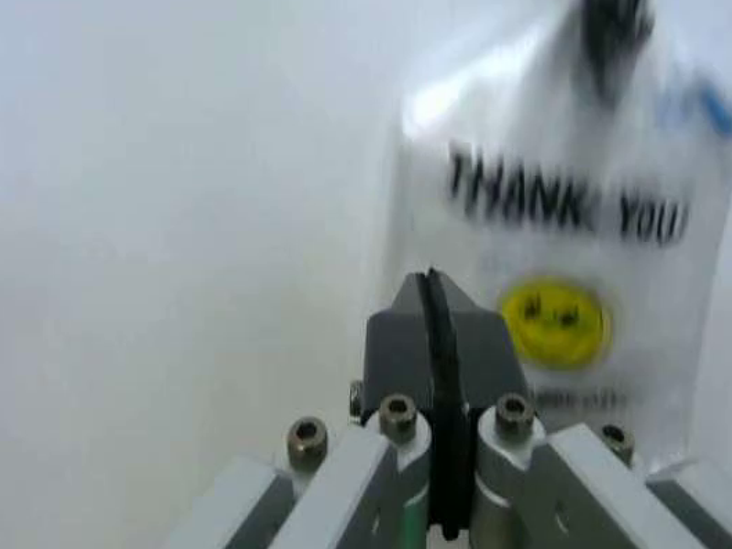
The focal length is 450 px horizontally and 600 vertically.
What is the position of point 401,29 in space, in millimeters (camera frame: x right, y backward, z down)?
(30, -363, -146)

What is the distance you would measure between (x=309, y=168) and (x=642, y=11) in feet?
0.93

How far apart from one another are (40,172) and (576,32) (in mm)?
425

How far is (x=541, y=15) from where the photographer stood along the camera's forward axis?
36.9 cm

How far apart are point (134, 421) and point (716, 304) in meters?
0.60

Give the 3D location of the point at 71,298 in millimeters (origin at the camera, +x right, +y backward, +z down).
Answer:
(-240, -378, 15)

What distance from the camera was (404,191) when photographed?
0.38m

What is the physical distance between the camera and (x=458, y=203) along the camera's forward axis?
14.85 inches

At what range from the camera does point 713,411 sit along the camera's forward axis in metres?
0.51

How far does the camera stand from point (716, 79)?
16.06 inches

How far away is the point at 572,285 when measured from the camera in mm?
403

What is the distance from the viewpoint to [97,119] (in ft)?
1.15

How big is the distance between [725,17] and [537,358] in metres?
0.29

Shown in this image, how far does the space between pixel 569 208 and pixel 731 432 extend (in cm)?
35.4

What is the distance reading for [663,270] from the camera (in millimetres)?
422

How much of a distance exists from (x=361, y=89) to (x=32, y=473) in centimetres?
38.5

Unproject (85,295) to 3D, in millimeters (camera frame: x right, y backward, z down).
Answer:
(-229, -379, 13)

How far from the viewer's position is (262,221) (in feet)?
1.26
